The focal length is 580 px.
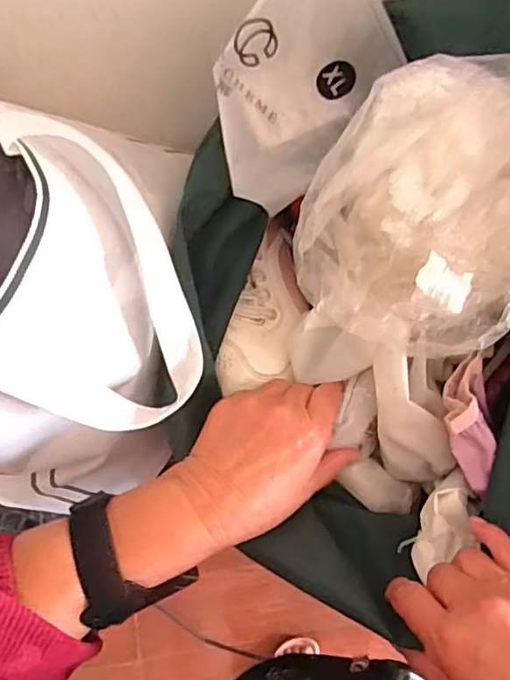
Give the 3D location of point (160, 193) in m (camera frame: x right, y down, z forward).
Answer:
(-0.064, -0.098, 0.424)

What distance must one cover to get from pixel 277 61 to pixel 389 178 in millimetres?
143

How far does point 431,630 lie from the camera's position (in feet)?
0.92

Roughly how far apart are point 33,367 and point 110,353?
0.05m

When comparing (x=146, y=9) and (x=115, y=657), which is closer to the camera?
(x=146, y=9)

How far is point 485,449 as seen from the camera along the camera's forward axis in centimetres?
33.7

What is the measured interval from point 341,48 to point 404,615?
38.1 cm

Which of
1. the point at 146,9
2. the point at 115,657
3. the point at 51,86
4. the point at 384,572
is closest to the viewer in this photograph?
the point at 384,572

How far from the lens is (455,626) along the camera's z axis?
272mm

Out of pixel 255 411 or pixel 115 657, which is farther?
pixel 115 657

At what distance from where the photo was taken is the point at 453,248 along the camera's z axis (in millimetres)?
315

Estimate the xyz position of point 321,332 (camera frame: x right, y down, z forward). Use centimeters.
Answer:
(4.5, -0.4, 39.2)

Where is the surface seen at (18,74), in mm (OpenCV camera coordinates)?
(-193, -216, 534)

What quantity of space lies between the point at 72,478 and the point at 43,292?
167 millimetres

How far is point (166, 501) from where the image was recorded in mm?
328

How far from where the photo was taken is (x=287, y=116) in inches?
17.85

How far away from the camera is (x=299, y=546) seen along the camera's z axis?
35.4 cm

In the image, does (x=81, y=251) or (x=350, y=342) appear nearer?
(x=81, y=251)

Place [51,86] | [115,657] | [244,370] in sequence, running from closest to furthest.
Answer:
[244,370], [51,86], [115,657]

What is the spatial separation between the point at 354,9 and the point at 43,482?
0.39 m

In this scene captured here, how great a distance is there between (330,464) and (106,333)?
161 millimetres

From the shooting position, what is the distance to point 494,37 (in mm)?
436

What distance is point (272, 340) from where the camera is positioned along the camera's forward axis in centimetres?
43.3
